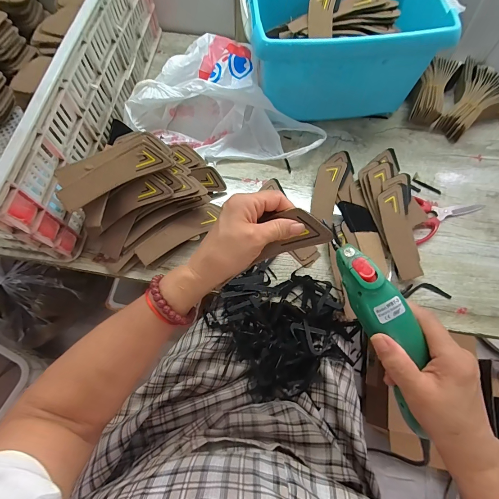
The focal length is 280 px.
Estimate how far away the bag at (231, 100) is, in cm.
52.3
